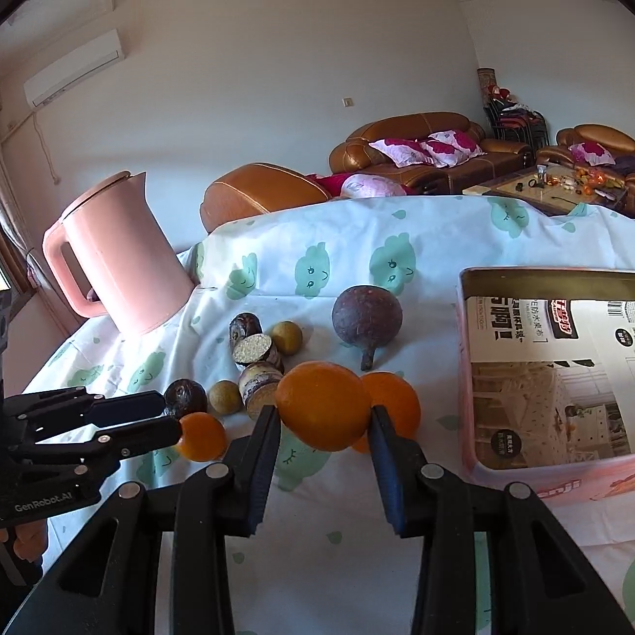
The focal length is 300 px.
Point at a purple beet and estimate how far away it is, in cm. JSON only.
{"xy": [365, 314], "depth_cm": 19.9}
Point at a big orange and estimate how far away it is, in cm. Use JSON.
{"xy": [322, 400], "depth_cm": 10.8}
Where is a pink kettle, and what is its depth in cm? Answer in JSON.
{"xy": [135, 272], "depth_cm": 33.5}
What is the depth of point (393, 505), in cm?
7.4
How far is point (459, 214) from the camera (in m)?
0.240
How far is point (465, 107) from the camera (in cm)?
262.1
